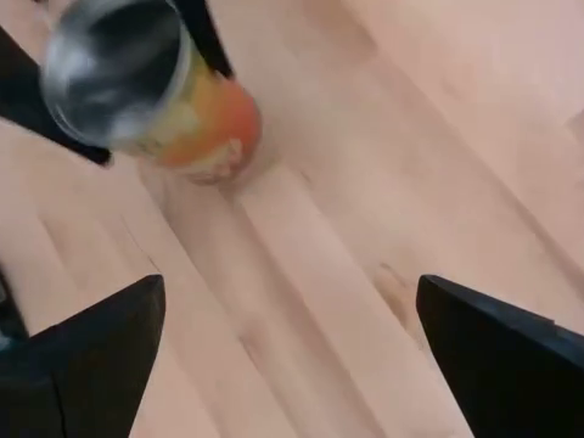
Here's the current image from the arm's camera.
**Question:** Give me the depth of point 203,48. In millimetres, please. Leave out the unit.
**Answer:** 155

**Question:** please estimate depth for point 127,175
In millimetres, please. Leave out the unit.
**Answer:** 288

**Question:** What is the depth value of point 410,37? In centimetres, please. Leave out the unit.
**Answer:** 25.4

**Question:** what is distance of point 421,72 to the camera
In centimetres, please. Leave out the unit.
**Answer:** 25.0

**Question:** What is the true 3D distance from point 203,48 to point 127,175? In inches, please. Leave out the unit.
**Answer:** 6.5

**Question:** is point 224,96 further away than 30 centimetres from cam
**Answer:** No.

